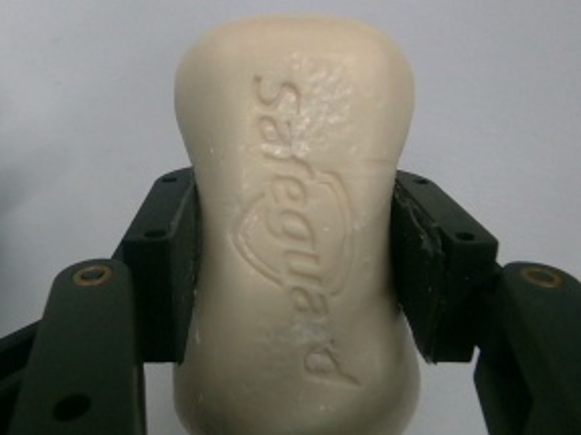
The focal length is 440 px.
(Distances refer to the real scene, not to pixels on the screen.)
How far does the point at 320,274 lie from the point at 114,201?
13.6cm

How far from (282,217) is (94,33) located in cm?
17.7

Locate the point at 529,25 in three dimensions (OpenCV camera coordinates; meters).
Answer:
(0.126, -0.102, 0.238)

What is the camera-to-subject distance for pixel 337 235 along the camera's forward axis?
0.252 ft

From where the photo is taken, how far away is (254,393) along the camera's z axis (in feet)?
0.247

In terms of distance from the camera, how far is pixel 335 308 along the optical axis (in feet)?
0.250

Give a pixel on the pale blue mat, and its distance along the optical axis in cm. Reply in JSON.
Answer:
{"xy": [545, 94], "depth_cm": 23.0}

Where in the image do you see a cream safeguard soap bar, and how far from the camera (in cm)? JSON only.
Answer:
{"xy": [296, 223], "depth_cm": 7.6}

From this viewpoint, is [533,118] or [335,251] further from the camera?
[533,118]

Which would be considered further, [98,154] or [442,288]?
[98,154]

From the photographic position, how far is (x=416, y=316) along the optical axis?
79 mm

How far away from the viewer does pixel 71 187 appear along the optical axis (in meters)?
0.182

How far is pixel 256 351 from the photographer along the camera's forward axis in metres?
0.075

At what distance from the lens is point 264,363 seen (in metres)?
0.075

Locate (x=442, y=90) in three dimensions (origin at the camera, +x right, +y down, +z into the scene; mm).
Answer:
(75, -63, 221)

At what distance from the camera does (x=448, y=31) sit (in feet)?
0.751

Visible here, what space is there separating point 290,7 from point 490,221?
5.60 inches

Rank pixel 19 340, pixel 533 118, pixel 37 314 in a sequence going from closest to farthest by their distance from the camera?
pixel 19 340
pixel 37 314
pixel 533 118
